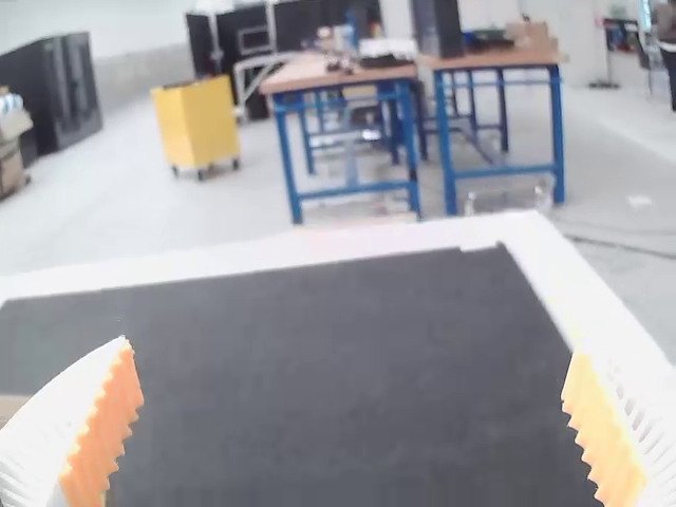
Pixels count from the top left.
[request] I want to know how far point [371, 341] is from the camera. [centimetres]
[reply] around 75 cm
[request] Give me the range from the camera to point [257, 474]. [centimetres]
[reply] around 54 cm
[request] Measure the straight-line distance from point [59, 312] to point [220, 136]. [centimetres]
[reply] around 405 cm
[request] how far point [481, 461] from point [371, 341]
[centimetres]
[reply] around 27 cm
[request] Using depth, how far is point [332, 68] from point [115, 24], in centimetres?
[reply] around 611 cm
[request] Depth to point [220, 136], please. [centimetres]
[reply] around 479 cm
[request] depth from camera for point [59, 312]
[centimetres]
[reply] around 96 cm
